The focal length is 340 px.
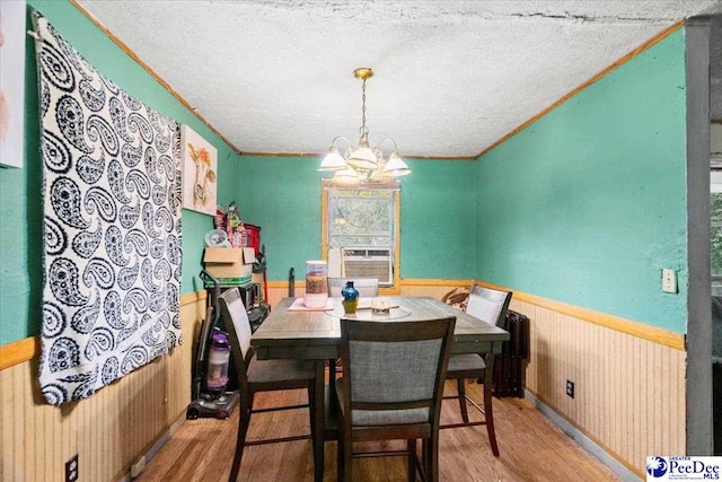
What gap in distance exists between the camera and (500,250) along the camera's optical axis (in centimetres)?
358

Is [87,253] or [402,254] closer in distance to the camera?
[87,253]

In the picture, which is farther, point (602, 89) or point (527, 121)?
point (527, 121)

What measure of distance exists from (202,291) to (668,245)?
3201mm

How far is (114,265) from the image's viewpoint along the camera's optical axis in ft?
5.51

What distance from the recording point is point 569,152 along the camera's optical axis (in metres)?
2.49

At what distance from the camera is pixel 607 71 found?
6.97ft

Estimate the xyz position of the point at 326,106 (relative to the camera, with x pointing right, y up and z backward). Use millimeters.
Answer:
(-283, 1103, -2771)

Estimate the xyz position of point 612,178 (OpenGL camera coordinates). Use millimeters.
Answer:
(1555, 384, -2090)

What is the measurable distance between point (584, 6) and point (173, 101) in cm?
260

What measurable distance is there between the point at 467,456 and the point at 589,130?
7.51 feet

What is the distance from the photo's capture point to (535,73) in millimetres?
2207

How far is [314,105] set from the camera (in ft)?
9.04

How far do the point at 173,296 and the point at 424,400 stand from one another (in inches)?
69.9

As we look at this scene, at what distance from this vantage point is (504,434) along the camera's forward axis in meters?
2.42

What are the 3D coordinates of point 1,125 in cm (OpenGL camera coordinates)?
(-126, 40, -118)

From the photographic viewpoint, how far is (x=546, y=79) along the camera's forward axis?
2281 mm

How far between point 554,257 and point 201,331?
287 centimetres

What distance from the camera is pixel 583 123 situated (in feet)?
7.66

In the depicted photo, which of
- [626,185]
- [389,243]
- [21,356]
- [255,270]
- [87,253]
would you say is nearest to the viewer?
[21,356]

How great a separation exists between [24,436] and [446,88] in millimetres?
2886

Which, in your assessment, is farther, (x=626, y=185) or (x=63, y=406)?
(x=626, y=185)

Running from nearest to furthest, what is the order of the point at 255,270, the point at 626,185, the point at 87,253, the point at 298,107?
the point at 87,253, the point at 626,185, the point at 298,107, the point at 255,270
